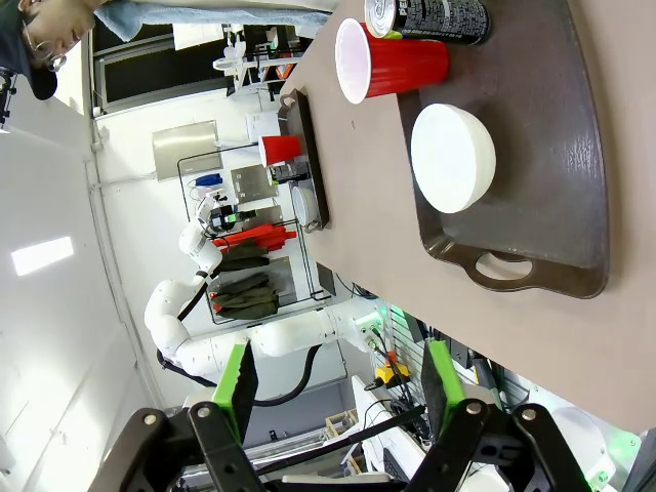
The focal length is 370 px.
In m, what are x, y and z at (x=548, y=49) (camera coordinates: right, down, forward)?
(0.184, -0.174, 0.245)

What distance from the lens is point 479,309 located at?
1.477 ft

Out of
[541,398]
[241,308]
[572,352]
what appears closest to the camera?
[572,352]

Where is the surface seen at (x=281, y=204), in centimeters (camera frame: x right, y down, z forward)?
(-60.8, -58.4, 433.0)

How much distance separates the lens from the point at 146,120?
12.530ft

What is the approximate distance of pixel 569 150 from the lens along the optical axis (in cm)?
26.3

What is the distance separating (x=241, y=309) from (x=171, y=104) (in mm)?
2769

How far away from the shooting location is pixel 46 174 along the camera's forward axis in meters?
2.603

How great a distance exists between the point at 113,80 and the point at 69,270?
7.966ft

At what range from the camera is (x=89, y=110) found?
3.540 meters

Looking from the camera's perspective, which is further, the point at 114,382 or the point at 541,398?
the point at 114,382

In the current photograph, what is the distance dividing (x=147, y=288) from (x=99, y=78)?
2699mm

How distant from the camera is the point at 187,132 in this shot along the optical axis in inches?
156.02

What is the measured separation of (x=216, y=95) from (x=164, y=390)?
144.15 inches

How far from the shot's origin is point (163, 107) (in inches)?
151.81

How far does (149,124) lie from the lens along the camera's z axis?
3.833 metres

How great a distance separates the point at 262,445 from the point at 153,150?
394.0cm

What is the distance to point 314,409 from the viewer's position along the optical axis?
480.2 centimetres

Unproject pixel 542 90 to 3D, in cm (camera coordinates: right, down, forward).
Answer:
(18.4, -14.3, 26.9)

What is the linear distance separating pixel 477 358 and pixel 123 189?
4.291 meters

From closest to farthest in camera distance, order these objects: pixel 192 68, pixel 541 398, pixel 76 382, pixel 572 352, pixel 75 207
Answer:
pixel 572 352
pixel 541 398
pixel 76 382
pixel 75 207
pixel 192 68

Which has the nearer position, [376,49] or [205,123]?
[376,49]

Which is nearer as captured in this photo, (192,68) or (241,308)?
(192,68)
